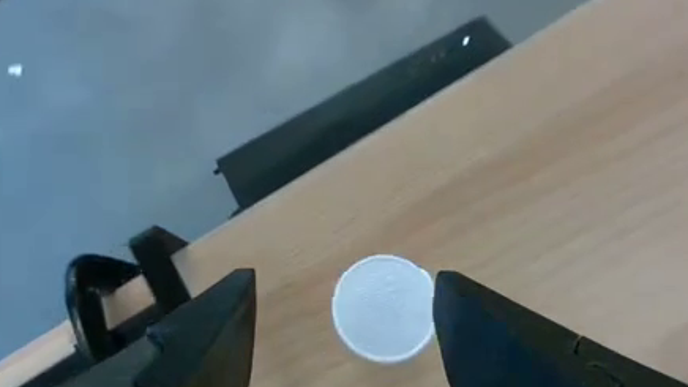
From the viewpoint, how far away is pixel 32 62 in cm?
135.3

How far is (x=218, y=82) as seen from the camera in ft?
4.248

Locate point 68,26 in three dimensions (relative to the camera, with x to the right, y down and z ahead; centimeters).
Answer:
(-76.7, -46.6, 137.4)

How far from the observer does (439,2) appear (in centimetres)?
131.8

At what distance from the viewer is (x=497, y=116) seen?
202 millimetres

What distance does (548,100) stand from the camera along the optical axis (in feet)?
0.664

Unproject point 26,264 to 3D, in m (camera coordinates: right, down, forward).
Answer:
(-0.788, 0.176, 1.202)

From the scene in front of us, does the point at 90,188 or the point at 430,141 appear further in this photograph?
the point at 90,188

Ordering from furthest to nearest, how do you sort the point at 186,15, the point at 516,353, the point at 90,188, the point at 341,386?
the point at 186,15 → the point at 90,188 → the point at 341,386 → the point at 516,353

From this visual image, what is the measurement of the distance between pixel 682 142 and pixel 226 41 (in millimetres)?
1267

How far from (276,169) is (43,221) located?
32.19 inches

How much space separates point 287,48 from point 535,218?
3.934 feet

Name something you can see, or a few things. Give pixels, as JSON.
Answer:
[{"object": "white-capped bottle", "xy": [384, 307]}]

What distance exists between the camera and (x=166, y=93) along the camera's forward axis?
51.08 inches

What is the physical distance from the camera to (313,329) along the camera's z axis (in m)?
0.184

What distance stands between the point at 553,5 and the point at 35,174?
1371 millimetres

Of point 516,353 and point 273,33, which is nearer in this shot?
point 516,353

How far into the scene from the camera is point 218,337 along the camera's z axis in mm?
71
